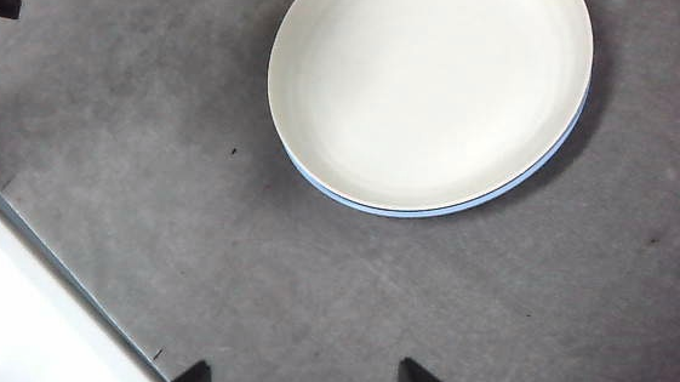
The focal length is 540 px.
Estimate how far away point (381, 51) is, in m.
0.389
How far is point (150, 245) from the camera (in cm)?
40.8
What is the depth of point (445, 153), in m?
0.350
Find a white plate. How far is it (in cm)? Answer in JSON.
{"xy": [428, 78], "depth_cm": 37.1}
